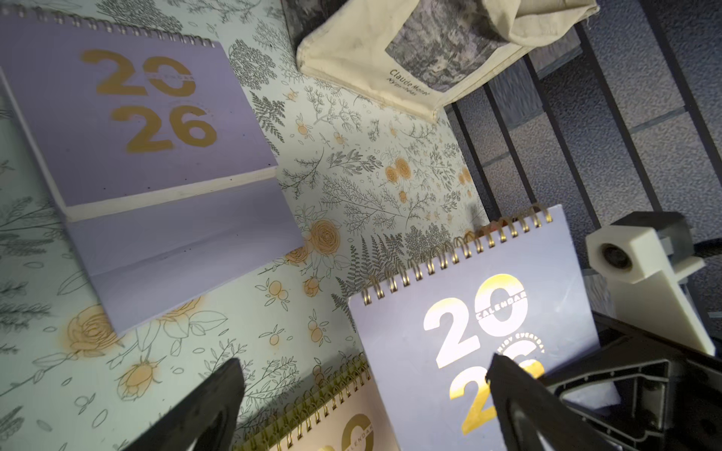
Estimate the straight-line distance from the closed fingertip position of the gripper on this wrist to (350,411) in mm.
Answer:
170

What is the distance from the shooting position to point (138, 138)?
0.195m

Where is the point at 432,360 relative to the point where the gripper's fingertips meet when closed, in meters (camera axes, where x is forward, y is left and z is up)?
(0.059, -0.041, -0.027)

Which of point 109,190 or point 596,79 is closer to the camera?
point 109,190

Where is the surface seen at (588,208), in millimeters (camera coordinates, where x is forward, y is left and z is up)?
(559, -494, 33)

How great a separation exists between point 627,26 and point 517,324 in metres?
0.634

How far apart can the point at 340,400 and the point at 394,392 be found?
3.92 inches

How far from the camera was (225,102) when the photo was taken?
249mm

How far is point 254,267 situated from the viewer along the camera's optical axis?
0.232m

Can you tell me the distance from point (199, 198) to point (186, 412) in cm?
19.3

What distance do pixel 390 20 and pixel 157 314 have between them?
15.22 inches

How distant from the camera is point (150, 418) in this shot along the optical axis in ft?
0.538

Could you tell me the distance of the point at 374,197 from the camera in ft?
1.233

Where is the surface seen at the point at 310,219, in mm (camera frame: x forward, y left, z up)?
(290, 62, 5)

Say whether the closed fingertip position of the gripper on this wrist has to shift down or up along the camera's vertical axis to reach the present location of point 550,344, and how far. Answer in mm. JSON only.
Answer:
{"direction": "down", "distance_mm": 24}

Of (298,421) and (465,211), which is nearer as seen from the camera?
(298,421)

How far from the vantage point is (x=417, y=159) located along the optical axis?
49.2 cm

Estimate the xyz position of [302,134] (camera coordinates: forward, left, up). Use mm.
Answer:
(318, 78, 105)

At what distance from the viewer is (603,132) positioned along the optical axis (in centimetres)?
51.7

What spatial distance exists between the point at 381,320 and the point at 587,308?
0.462 feet

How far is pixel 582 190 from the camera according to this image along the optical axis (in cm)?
55.9

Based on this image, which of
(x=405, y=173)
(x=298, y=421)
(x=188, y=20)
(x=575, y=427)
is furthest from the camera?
(x=405, y=173)

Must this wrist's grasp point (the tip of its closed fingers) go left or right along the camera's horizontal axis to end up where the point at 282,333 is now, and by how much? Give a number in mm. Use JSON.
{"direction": "left", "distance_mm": 76}

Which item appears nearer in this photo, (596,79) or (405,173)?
(405,173)

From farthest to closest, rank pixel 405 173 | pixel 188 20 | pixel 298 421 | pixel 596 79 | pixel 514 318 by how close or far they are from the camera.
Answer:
pixel 596 79
pixel 405 173
pixel 188 20
pixel 298 421
pixel 514 318

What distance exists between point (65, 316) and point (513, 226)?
11.06 inches

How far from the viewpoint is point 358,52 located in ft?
1.163
